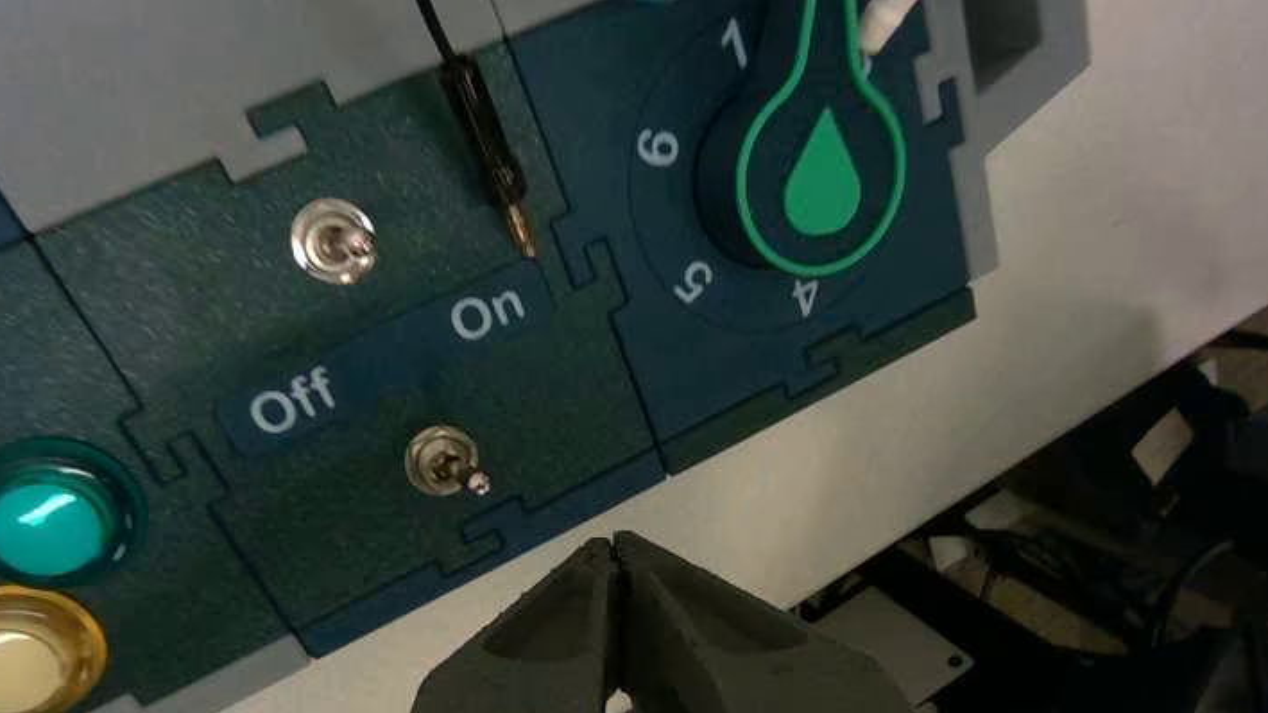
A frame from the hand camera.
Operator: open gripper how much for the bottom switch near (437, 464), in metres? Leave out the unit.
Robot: 0.016
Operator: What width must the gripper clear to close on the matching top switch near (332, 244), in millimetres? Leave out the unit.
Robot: 17
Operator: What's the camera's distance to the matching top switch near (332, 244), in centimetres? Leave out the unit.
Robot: 16.0
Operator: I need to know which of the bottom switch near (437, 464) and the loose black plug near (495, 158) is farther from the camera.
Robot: bottom switch
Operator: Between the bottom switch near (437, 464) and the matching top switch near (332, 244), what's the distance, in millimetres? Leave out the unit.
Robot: 54
